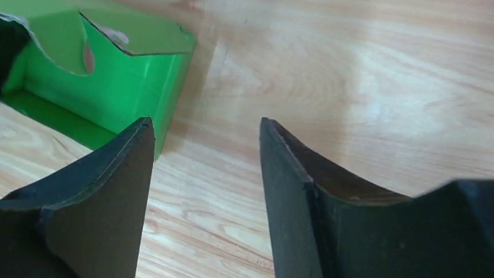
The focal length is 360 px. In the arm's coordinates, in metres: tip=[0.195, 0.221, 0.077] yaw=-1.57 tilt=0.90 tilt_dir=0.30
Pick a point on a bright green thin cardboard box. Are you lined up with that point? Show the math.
Bright green thin cardboard box: pixel (90, 104)
Going straight down, the gripper lands at: (235, 113)
Error right in the image: about -0.100 m
Error up in the image: about 0.004 m
Image right, in the arm's axes = (cos(yaw), sin(yaw)) = (cos(-1.57), sin(-1.57)) = (0.001, -1.000)
Image up, in the arm's axes = (-sin(yaw), cos(yaw)) = (1.000, 0.001)
Move = error right * image right + error up * image up = -0.100 * (0.001, -1.000) + 0.004 * (1.000, 0.001) = (0.004, 0.100) m
Goal = tip + move = (0.195, 0.221) + (0.004, 0.100) = (0.199, 0.321) m
Length of the move = sqrt(0.004^2 + 0.100^2) = 0.100 m
Lined up (within 0.02 m)? 0.100 >= 0.02, so no
